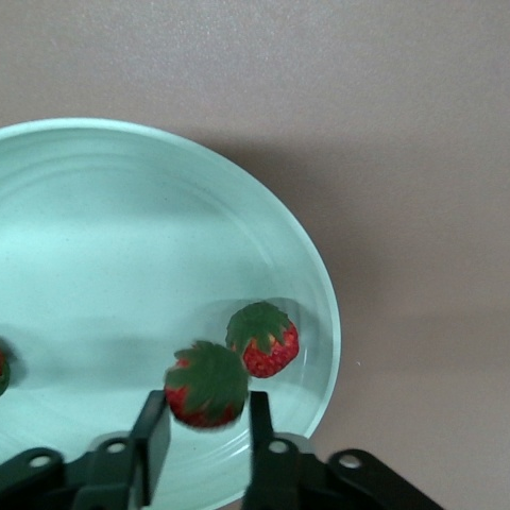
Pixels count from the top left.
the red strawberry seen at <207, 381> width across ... 3.0 cm.
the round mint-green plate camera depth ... 18.0 cm.
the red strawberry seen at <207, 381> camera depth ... 14.3 cm.
